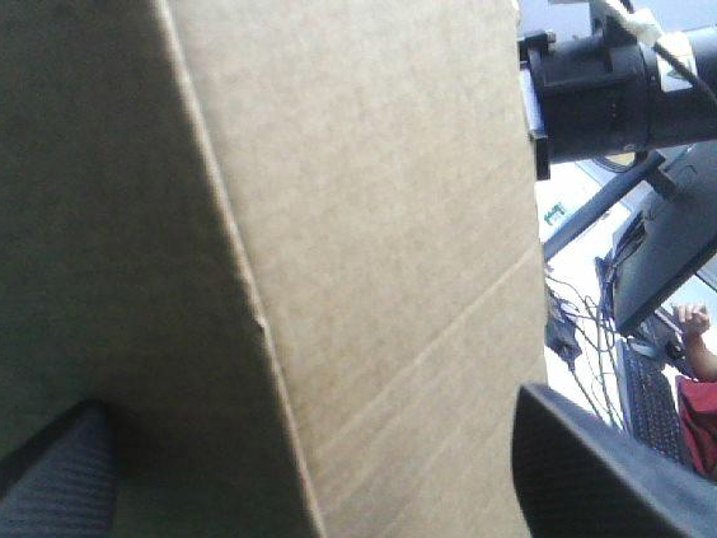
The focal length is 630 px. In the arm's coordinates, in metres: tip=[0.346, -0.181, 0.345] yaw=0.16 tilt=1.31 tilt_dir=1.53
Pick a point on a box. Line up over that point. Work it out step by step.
Box: at (350, 255)
Where the gripper would land: (313, 439)
Gap right in the image ≈ -0.008 m, after correcting for the viewing angle (in raw pixels, the point is right of the landing spot)
Gap up in the image ≈ 0.024 m
Image right, in the arm's axes = (cos(yaw), sin(yaw)) = (cos(0.16), sin(0.16)) = (0.987, 0.159)
Image up, in the arm's axes = (-sin(yaw), cos(yaw)) = (-0.159, 0.987)
Move = gap right × image right + gap up × image up = -0.008 × (0.987, 0.159) + 0.024 × (-0.159, 0.987) = (-0.012, 0.022) m
Target = tip + move = (0.346, -0.181) + (-0.012, 0.022) = (0.334, -0.159) m
Length of the move = √((-0.012)² + 0.022²) = 0.025 m
Lined up already (within 0.02 m)? 0.025 ≥ 0.02, so no
